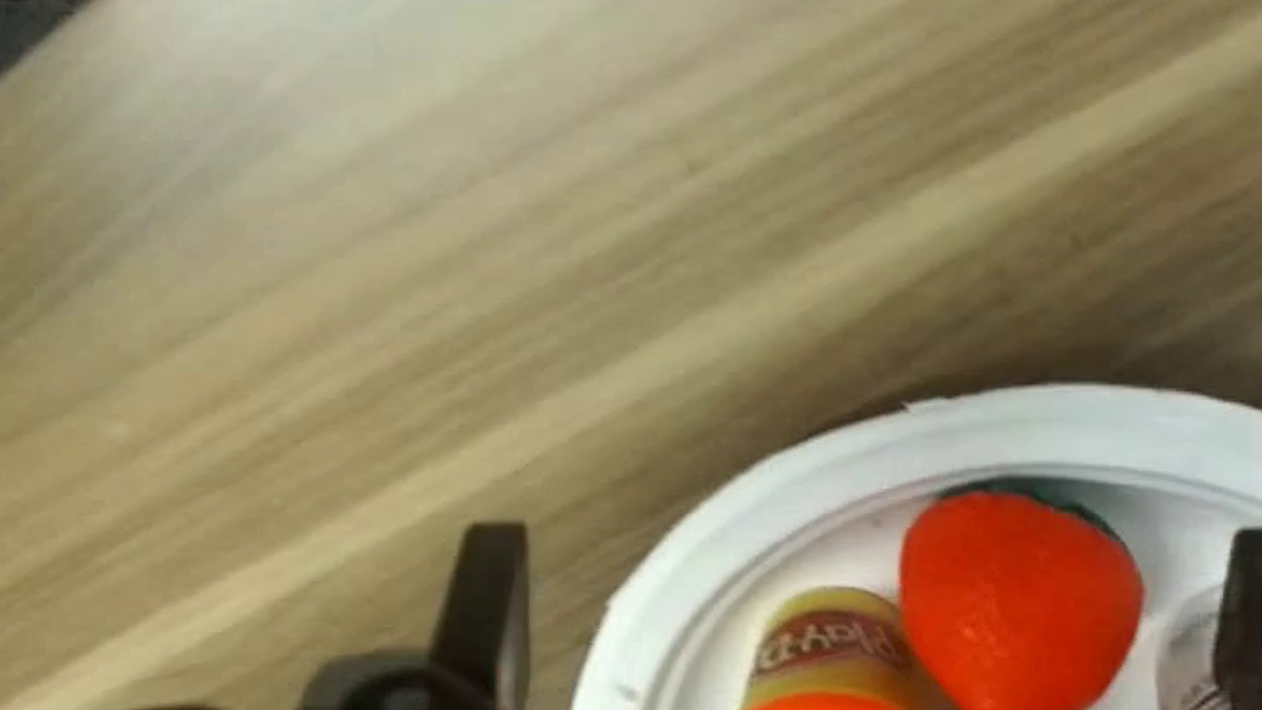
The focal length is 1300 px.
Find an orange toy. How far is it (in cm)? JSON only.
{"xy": [1018, 574], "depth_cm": 24.1}
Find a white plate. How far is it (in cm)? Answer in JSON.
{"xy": [1190, 468], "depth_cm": 24.2}
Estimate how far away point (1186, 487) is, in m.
0.247
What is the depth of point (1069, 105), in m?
0.240
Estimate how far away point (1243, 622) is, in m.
0.154
